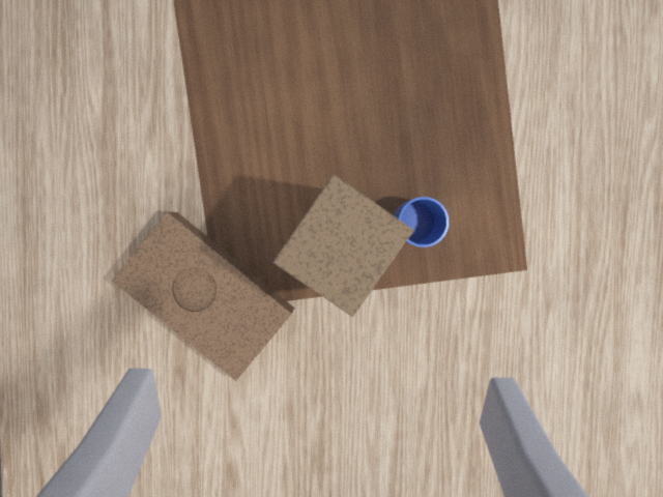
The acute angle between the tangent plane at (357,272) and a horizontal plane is 0°.
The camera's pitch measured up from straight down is 3°.
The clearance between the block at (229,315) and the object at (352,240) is 42 mm.
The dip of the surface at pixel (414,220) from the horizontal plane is 0°.
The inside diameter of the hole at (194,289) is 38 mm.
